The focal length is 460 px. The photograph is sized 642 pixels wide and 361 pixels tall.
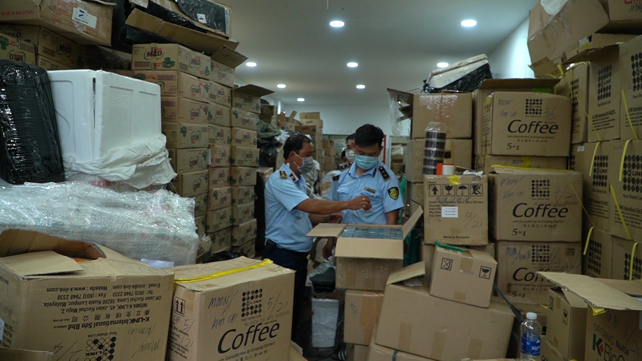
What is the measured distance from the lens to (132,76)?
2803mm

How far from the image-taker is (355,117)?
39.3 feet

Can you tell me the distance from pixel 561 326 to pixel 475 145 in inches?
46.9

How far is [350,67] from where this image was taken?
282 inches

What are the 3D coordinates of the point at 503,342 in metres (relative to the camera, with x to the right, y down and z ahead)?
(0.74, 0.65, 1.85)

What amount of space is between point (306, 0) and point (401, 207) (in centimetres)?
236

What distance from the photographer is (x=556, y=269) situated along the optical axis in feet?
6.77

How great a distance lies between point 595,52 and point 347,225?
141cm

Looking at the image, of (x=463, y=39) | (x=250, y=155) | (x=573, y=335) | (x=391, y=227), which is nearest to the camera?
(x=573, y=335)

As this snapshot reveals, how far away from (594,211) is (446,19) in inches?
124

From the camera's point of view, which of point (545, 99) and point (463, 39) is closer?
point (545, 99)

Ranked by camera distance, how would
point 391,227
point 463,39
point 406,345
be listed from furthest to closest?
point 463,39, point 391,227, point 406,345

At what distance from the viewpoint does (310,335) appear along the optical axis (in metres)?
2.53

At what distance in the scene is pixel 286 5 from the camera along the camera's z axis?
4.32 m

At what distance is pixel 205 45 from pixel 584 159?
236cm

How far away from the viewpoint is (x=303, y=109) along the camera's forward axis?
12508mm

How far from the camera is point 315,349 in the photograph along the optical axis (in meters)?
2.52

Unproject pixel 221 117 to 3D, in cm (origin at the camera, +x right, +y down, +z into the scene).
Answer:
(-78, -49, 359)

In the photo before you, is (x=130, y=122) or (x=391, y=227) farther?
(x=391, y=227)

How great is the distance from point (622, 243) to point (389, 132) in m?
10.5

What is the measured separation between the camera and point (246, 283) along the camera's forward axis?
1372 millimetres

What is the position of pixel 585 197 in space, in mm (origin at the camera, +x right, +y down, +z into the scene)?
(1200, 75, 2066)

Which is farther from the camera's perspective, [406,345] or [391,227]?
[391,227]
